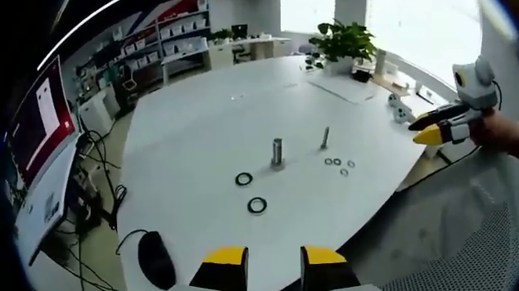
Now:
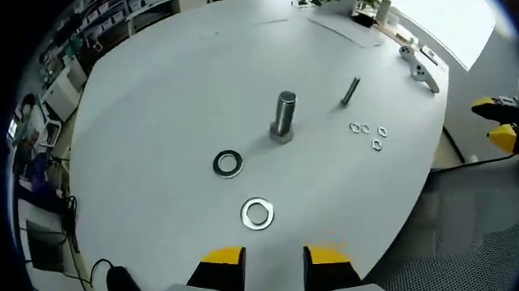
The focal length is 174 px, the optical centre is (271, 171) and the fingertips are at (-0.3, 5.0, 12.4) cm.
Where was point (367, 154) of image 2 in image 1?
[336, 178]
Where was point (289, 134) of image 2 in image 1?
[282, 164]
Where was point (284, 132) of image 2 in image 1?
[279, 163]
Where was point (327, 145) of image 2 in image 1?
[307, 171]
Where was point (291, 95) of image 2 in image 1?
[279, 140]
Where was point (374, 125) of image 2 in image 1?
[345, 159]
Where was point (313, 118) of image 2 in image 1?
[301, 155]
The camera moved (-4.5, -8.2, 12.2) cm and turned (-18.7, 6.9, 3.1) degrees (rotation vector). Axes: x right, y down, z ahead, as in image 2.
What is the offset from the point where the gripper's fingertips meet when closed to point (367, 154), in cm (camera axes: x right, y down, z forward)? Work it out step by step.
Match in image 1: (336, 178)
Lens distortion: too large to triangulate
Depth by eye ≈ 21.9 cm
Right of the camera ≈ 13.5 cm
Down from the camera ≈ -2.4 cm
From the fingertips = (right, down, depth) − fingertips = (13.5, -2.4, 21.9) − (-0.3, 5.0, 12.4) = (13.8, -7.4, 9.5) cm
Is that point where the fingertips would close? no
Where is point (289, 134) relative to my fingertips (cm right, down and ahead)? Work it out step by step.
Match in image 1: (282, 164)
Lens distortion: small
Corrected for the turn = (282, 164) rotated by (18.7, -6.9, -3.1) degrees = (259, 104)
Parallax in x = 259 − 289 = -30 px
Pixels from centre = 259 − 271 = -12 px
Depth = (focal length × move right − pixels from centre × move ahead) ÷ parallax = (174 × (-4.5) − (-12) × 12.2) ÷ (-30) = (-783 − (-146.4)) ÷ (-30) = -636.6 ÷ (-30) = 21.2 cm
Right of the camera = (x − centre x) × depth ÷ focal length = (289 − 271) × 21.2 ÷ 174 = 2.2 cm
Down from the camera = (y − centre y) × depth ÷ focal length = (134 − 171) × 21.2 ÷ 174 = -4.5 cm
From the fingertips = (right, down, depth) − fingertips = (2.2, -4.5, 21.2) − (-0.3, 5.0, 12.4) = (2.5, -9.5, 8.8) cm
Is that point where the fingertips would close? no
